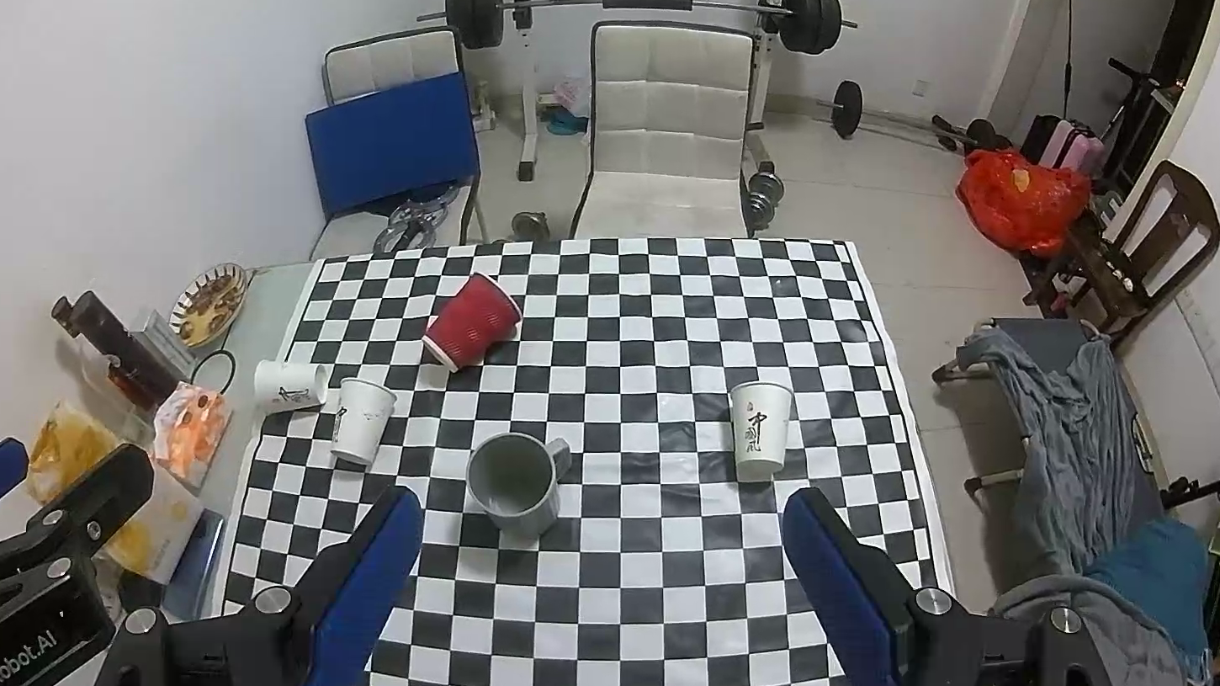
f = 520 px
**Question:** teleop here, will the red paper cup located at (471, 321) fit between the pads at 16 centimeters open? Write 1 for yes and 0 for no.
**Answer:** 1

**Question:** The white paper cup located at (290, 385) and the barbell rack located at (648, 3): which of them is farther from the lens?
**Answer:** barbell rack

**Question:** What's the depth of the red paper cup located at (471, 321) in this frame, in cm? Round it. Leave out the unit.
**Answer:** 62

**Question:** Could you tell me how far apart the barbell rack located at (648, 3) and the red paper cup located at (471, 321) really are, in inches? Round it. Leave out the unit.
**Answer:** 64

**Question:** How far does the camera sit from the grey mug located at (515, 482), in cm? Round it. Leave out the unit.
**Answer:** 51

